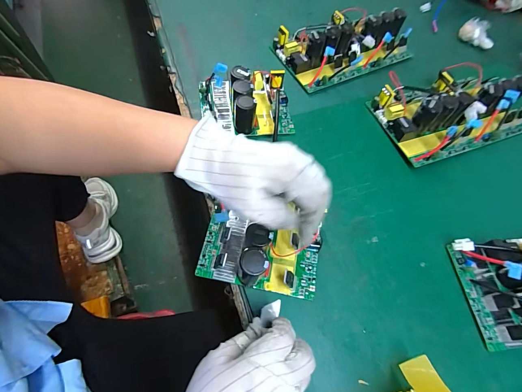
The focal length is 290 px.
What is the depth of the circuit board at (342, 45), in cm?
52.5
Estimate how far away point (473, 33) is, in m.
0.573
